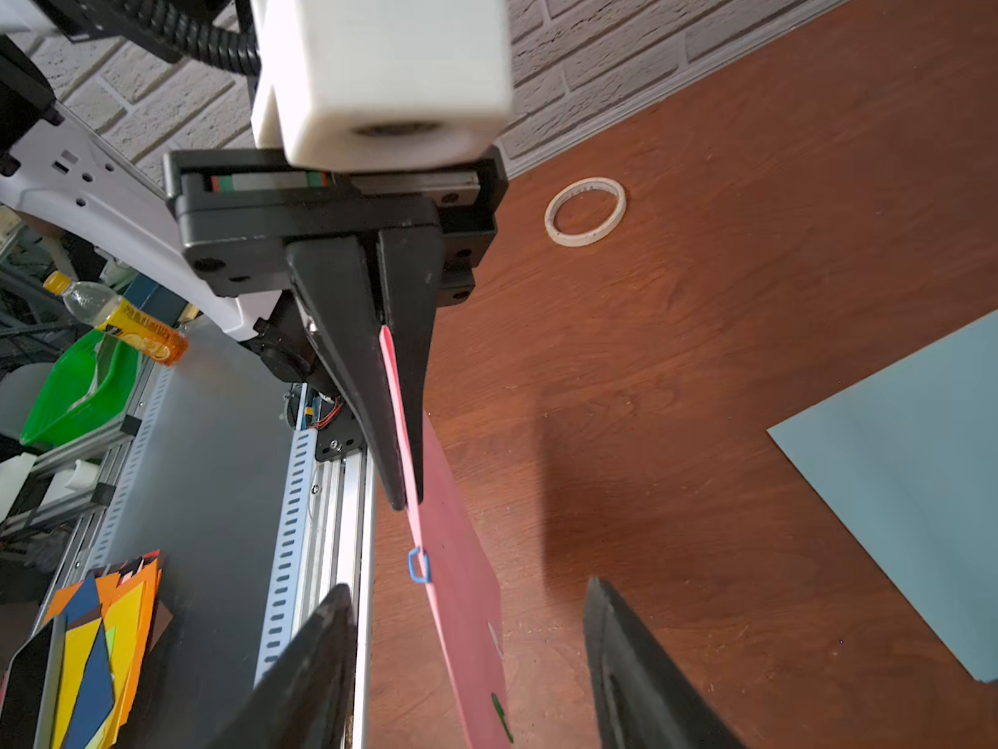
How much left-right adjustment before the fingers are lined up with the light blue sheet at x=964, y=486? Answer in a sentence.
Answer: The side offset from the fingertips to the light blue sheet at x=964, y=486 works out to 28.8 centimetres right.
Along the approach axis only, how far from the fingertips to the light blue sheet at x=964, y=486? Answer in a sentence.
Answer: The approach depth from the fingertips to the light blue sheet at x=964, y=486 is about 13.2 centimetres.
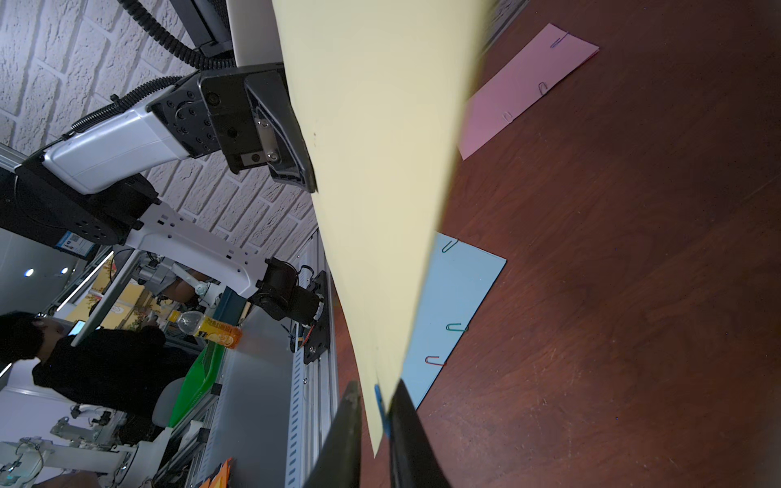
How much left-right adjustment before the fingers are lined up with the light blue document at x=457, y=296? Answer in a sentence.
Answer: The side offset from the fingertips to the light blue document at x=457, y=296 works out to 9.7 centimetres right.
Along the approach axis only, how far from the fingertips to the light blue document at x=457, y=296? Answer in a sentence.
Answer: The approach depth from the fingertips to the light blue document at x=457, y=296 is about 21.2 centimetres.
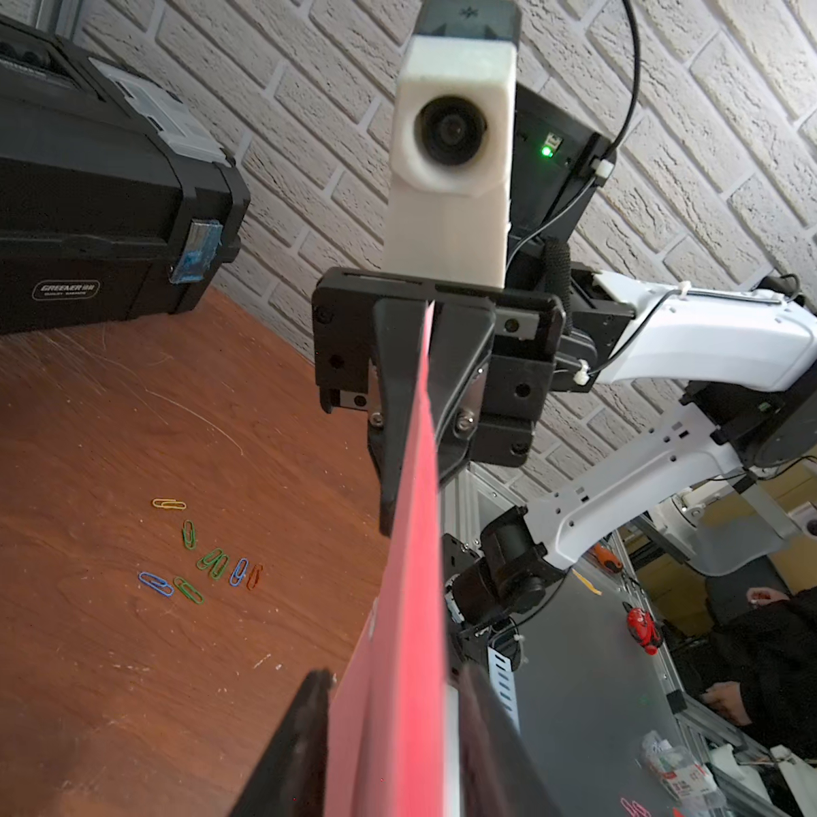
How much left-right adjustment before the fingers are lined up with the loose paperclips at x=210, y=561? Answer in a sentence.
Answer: The side offset from the fingertips to the loose paperclips at x=210, y=561 works out to 16.1 centimetres left.
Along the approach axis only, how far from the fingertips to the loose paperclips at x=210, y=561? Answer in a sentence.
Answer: The approach depth from the fingertips to the loose paperclips at x=210, y=561 is about 24.0 centimetres.
